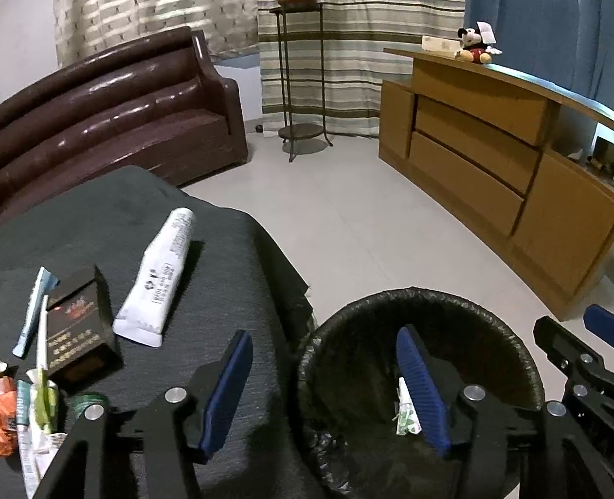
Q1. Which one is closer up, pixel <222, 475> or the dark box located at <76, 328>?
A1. pixel <222, 475>

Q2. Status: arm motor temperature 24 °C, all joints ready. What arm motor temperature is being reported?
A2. 24 °C

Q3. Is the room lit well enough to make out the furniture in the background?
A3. Yes, the lighting is bright enough to see the background furniture clearly.

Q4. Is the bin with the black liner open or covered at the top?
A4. Open at the top

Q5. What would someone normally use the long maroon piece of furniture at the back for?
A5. Sitting or lounging

